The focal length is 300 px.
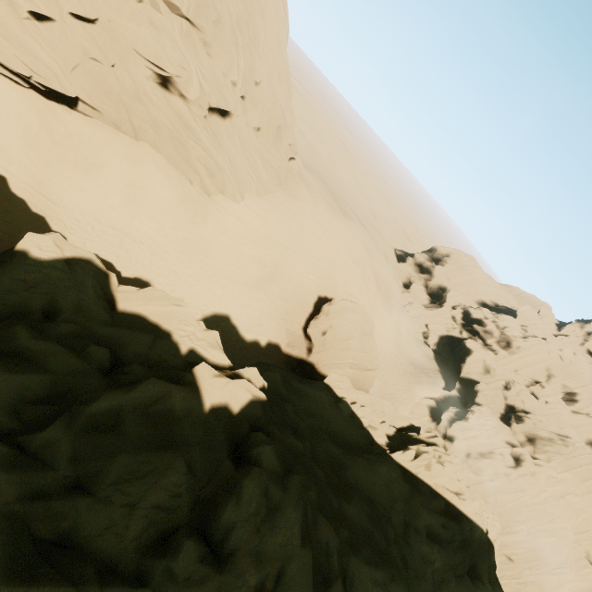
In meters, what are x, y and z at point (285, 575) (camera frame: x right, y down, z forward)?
(-0.19, 5.12, 5.41)

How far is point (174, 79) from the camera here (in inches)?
830

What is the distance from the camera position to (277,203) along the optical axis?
3503 cm

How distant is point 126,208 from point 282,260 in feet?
49.0

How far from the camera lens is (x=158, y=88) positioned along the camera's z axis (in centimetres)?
2166

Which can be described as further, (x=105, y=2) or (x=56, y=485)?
(x=105, y=2)

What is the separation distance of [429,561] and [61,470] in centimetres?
1441

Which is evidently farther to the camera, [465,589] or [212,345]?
[465,589]

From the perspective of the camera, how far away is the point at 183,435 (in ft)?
18.1

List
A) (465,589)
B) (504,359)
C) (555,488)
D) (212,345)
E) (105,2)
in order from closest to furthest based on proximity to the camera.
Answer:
(212,345) → (465,589) → (105,2) → (555,488) → (504,359)

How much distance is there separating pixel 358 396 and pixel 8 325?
673 inches

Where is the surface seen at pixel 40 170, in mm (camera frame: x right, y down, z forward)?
(-15283, -7490, 17688)

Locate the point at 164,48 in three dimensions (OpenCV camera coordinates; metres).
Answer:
(-8.78, -16.48, 19.72)

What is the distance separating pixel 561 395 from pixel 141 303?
221 feet

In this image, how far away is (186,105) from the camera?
23328 millimetres

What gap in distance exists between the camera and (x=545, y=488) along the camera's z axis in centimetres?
3119

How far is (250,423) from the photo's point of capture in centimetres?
734

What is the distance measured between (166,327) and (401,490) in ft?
43.7

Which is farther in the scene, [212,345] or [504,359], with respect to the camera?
[504,359]

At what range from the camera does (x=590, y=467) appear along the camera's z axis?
3531 cm

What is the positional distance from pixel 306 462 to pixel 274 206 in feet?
97.4

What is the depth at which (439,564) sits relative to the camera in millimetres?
12258

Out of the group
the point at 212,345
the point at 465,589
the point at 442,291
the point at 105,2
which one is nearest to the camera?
the point at 212,345
